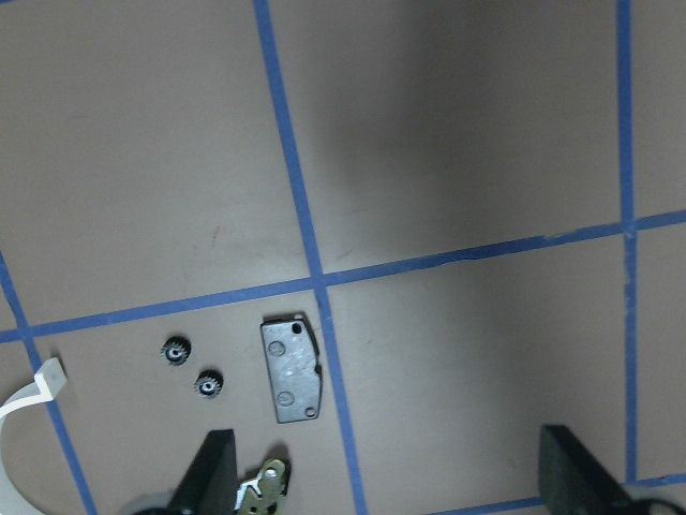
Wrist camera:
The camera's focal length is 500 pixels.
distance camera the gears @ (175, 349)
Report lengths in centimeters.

39.8 cm

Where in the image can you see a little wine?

can't see any little wine

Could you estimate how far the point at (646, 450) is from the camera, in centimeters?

43.4 cm

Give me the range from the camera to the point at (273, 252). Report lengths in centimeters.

38.4 cm

